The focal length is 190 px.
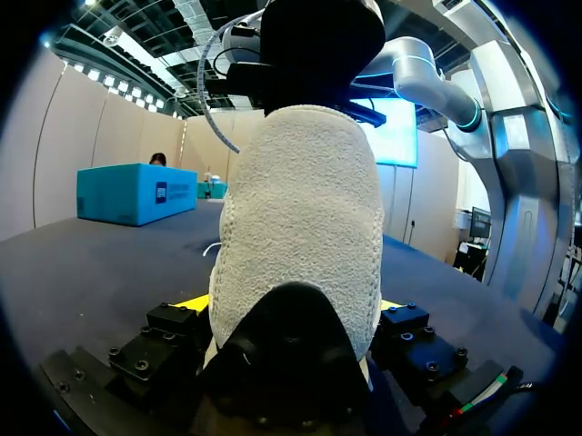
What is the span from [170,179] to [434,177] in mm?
2797

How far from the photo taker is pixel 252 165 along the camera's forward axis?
2.41 inches

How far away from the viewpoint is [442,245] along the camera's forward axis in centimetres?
212.2

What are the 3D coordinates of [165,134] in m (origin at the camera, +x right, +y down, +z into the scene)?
(-1.728, -1.220, 2.064)

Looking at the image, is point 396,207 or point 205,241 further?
point 396,207

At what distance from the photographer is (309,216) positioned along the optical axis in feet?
0.187

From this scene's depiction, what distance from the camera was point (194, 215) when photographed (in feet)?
1.765

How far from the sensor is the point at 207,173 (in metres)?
1.806

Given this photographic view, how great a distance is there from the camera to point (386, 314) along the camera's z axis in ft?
0.232

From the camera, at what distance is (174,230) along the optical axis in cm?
35.3

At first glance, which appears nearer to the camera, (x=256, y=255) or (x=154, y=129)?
(x=256, y=255)

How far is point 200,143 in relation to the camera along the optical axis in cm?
231.7

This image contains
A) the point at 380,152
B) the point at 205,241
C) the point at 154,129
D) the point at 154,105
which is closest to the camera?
the point at 205,241

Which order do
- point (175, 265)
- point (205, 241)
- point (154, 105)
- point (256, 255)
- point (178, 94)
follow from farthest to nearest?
point (178, 94) → point (154, 105) → point (205, 241) → point (175, 265) → point (256, 255)

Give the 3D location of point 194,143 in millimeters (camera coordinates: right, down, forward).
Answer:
(-1350, -1129, 2327)

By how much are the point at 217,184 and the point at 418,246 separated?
2573 mm

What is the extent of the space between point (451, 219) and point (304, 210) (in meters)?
3.077

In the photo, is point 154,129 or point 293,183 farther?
point 154,129

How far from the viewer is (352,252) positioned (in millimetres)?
56

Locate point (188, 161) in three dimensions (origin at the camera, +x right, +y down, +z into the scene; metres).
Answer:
(-1.429, -0.871, 2.370)

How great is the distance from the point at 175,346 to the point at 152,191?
453 mm

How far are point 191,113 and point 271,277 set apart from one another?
21.716 feet
